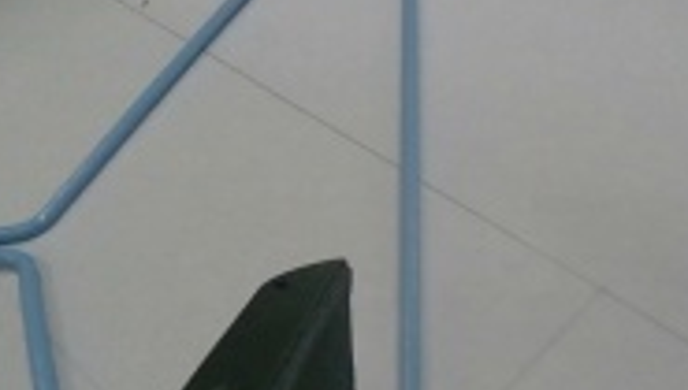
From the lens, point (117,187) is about 0.242 m away.
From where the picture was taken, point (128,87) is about 0.272 m away.
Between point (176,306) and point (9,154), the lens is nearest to point (176,306).
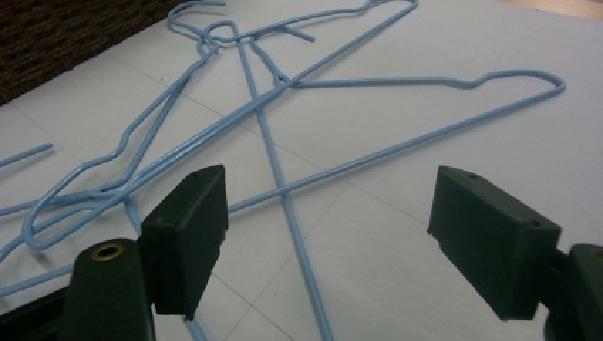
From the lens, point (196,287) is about 0.074 m away.
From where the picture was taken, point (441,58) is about 0.278 m away.
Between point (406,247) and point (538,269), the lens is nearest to point (538,269).
